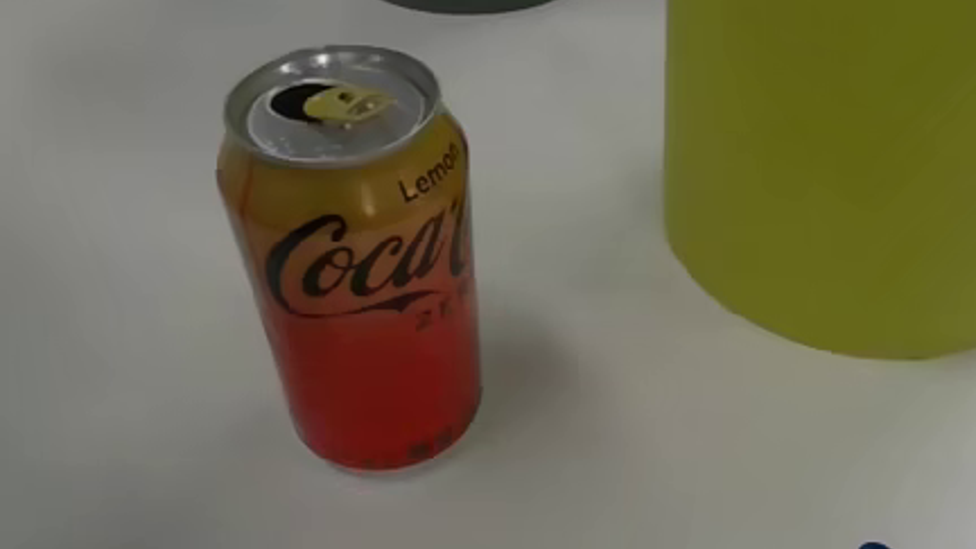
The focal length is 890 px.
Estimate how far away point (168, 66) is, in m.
0.477
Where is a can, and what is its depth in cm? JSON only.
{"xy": [349, 206], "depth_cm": 21.0}
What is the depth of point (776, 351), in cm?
33.3
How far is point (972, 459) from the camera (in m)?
0.299
